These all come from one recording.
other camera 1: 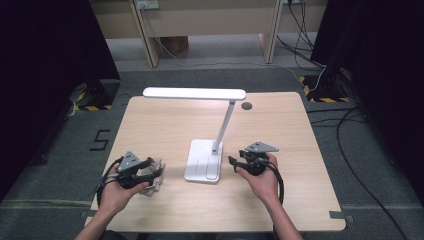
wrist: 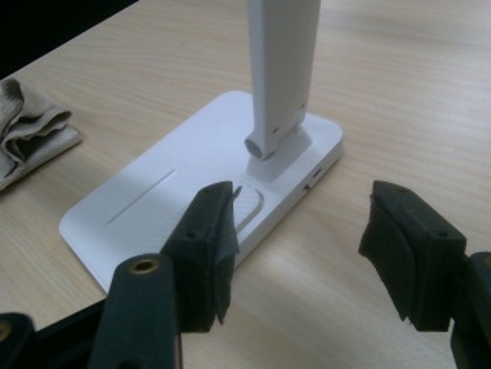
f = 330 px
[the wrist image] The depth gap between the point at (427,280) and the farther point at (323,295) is 9.8cm.
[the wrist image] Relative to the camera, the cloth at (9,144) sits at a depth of 28.4cm.
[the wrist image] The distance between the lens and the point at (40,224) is 25.2cm.
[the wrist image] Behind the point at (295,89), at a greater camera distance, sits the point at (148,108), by 14.9cm.
